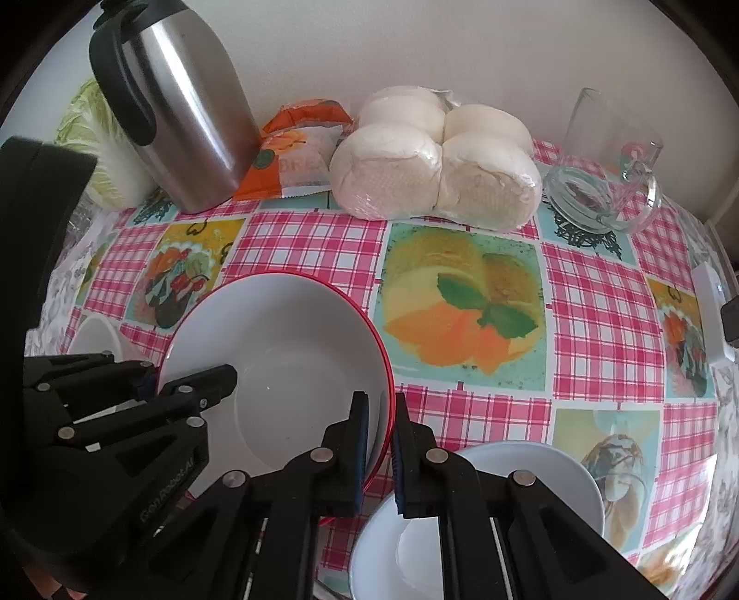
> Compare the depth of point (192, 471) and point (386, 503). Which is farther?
point (386, 503)
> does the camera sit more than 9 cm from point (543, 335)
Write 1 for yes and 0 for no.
1
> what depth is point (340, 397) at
15.0 cm
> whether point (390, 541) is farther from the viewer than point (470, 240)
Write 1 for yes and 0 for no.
0
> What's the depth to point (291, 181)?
20.3 cm
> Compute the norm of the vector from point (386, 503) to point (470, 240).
17.5 cm
